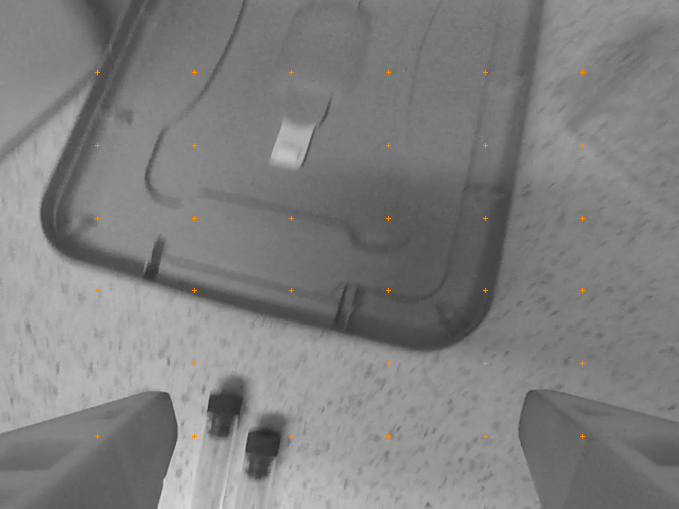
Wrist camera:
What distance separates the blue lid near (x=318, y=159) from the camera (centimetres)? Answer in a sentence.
From the lens, the blue lid near (x=318, y=159) is about 23.4 centimeters away.

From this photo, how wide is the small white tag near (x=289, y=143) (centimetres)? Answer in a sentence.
Measured across, the small white tag near (x=289, y=143) comes to 1.9 centimeters.

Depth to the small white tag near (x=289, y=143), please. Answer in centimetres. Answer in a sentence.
Along the camera's viewing axis, the small white tag near (x=289, y=143) is 23.8 centimeters out.

